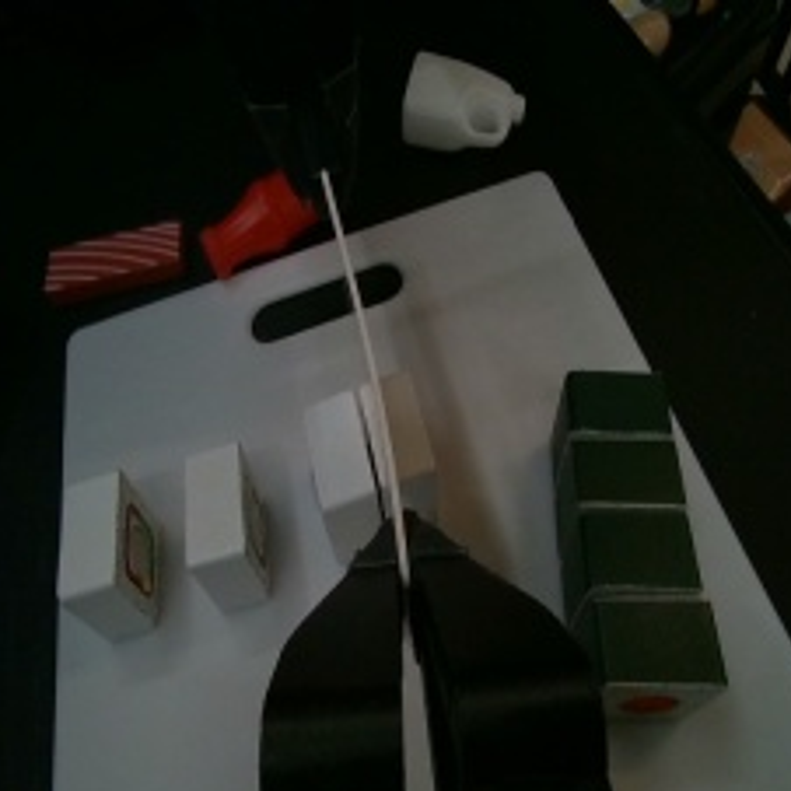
Measure the straight-line distance from the red block seen at (257, 229) to the white cup seen at (463, 103). Use millimeters. A rough figure will do. Just the number.
=> 126
How much distance separates the camera from the green roll? Use millimeters. A rough figure will do. Just the number.
=> 180
What's the span of the white cup along its longest direction? Use millimeters. A rough figure will do. Just the number.
=> 68
How far away from the viewer does the red block sit? Use millimeters. A rough figure will do. Just the number.
=> 283
How far apart are the board seen at (558, 285) and the green roll seen at (628, 530) in real space, point to point? Use millimeters. A rough figure will do. Just the number.
=> 123
From where this photo was taken, how far away is the white cup? Use millimeters. A rough figure will do. Just the number.
=> 303
